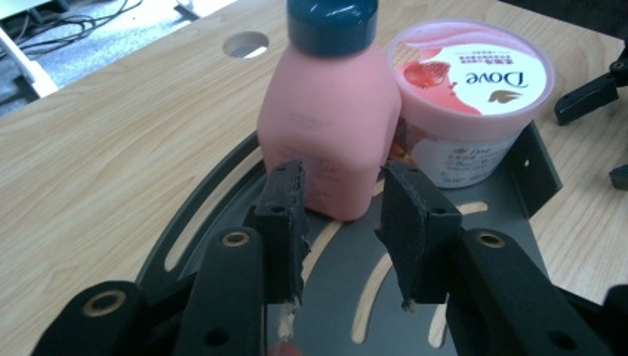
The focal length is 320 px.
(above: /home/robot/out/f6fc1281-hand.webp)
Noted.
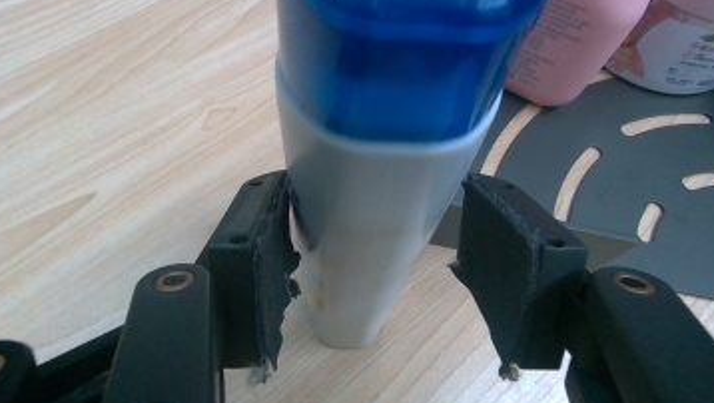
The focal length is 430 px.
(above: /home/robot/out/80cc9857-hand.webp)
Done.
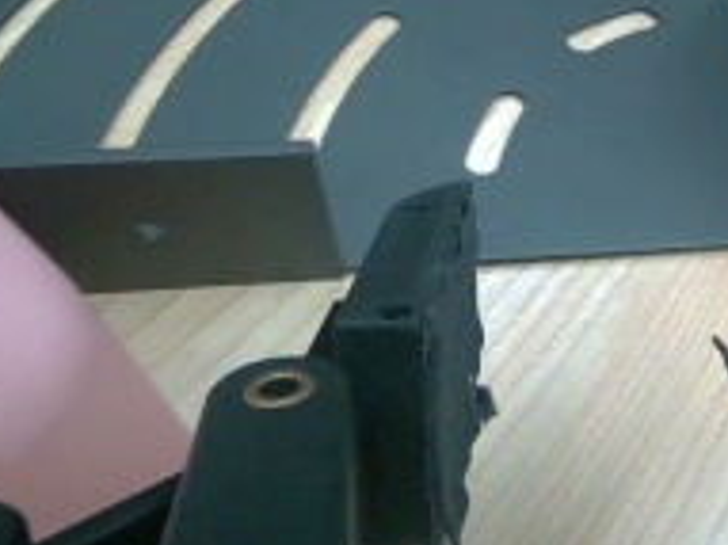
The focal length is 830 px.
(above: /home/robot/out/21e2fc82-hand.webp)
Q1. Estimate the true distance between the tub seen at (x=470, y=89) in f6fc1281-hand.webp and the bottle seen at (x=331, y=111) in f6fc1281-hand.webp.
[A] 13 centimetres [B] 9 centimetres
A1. B

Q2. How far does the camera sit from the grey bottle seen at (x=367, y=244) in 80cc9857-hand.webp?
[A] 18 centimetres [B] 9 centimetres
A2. B

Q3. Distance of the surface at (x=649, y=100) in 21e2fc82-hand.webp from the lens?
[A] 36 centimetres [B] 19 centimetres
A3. B

